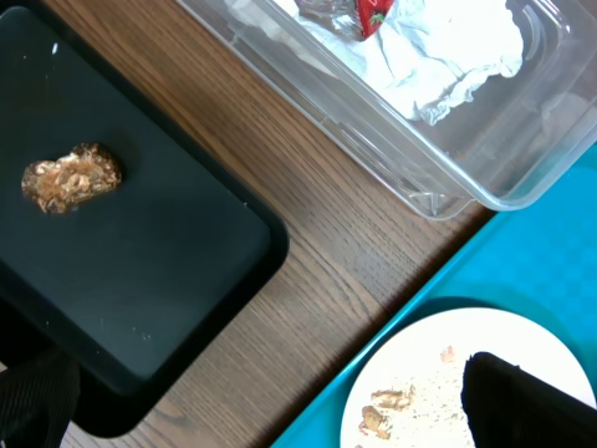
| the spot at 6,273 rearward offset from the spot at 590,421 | 214 mm |
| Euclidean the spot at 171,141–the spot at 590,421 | 278 mm |
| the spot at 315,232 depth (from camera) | 303 mm |
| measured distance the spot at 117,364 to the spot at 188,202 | 131 mm |
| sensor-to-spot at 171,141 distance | 289 mm |
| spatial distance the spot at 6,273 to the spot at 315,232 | 228 mm |
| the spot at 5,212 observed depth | 278 mm |
